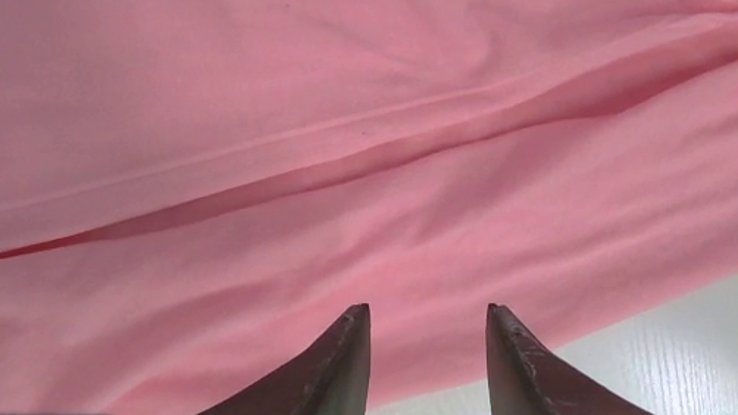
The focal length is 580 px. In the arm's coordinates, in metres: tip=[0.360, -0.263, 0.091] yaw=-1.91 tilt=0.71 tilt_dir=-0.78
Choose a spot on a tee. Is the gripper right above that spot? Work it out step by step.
Tee: pixel (400, 112)
Where the gripper would land: (362, 250)
Error right in the image ~ 0.016 m
Error up in the image ~ 0.050 m
Image right, in the arm's axes = (cos(yaw), sin(yaw)) = (cos(-1.91), sin(-1.91)) = (-0.333, -0.943)
Image up, in the arm's axes = (-sin(yaw), cos(yaw)) = (0.943, -0.333)
Move = error right * image right + error up * image up = 0.016 * (-0.333, -0.943) + 0.050 * (0.943, -0.333) = (0.042, -0.032) m
Target = tip + move = (0.360, -0.263) + (0.042, -0.032) = (0.402, -0.295) m
Distance to move = sqrt(0.042**2 + (-0.032)**2) = 0.053 m
Lined up (within 0.02 m)? 0.053 >= 0.02, so no
